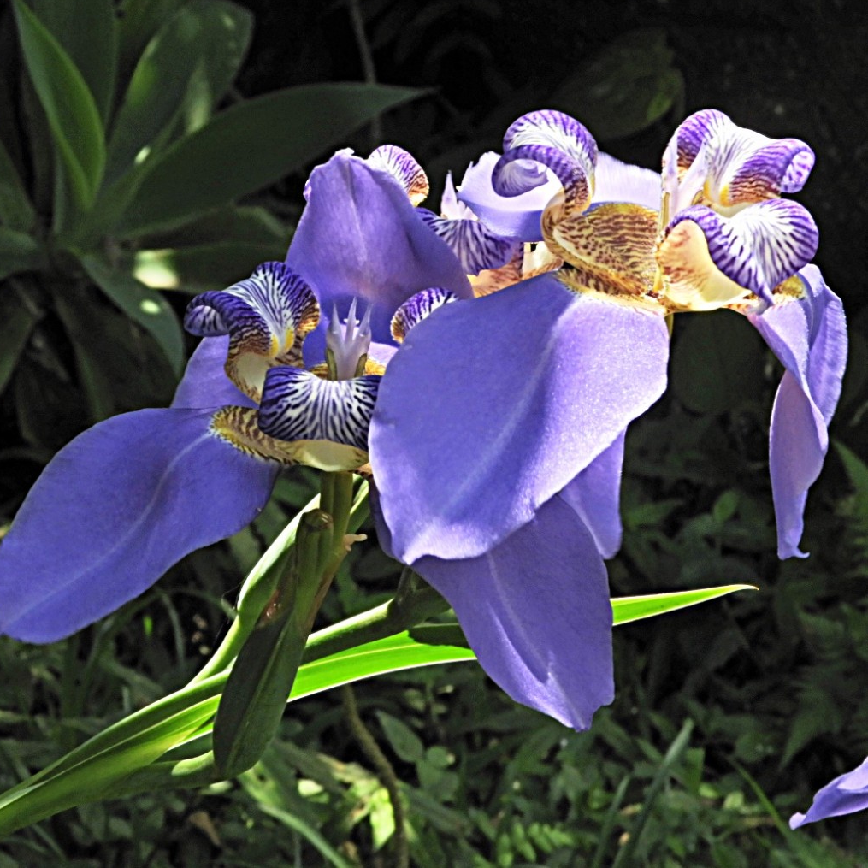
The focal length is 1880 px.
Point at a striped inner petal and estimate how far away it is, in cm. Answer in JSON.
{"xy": [735, 252], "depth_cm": 25.2}
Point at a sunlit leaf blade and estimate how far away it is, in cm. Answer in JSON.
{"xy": [196, 719], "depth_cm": 30.5}
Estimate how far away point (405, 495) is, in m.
0.233
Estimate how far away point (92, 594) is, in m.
0.253
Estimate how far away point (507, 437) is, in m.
0.237
